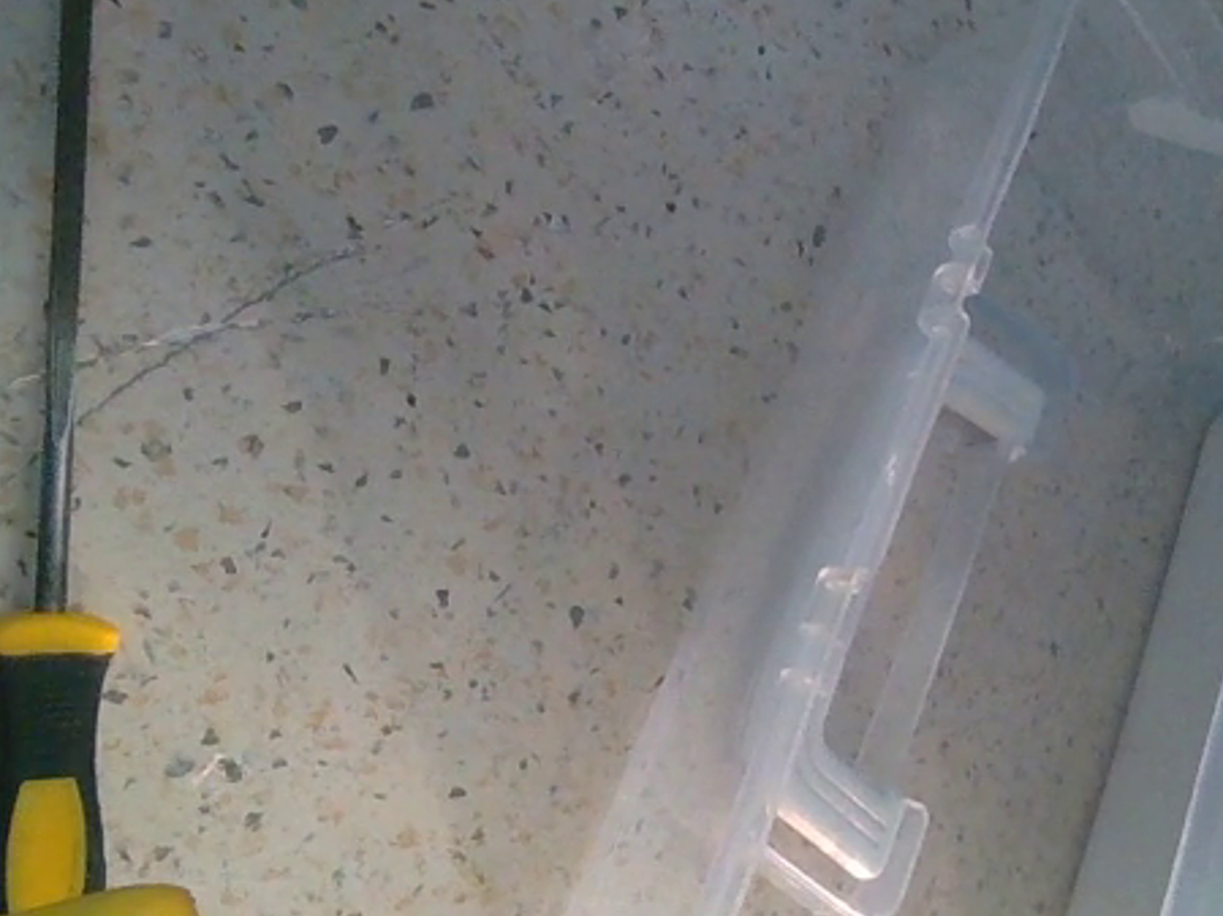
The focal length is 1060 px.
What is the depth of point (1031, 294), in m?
0.29
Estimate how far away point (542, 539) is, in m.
0.20
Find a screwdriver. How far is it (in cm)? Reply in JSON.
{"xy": [47, 656], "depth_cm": 14.2}
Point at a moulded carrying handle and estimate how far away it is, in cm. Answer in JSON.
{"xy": [862, 827], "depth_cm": 23.9}
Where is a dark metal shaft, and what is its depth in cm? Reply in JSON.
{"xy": [47, 493], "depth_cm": 14.8}
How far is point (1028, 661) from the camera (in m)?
0.29
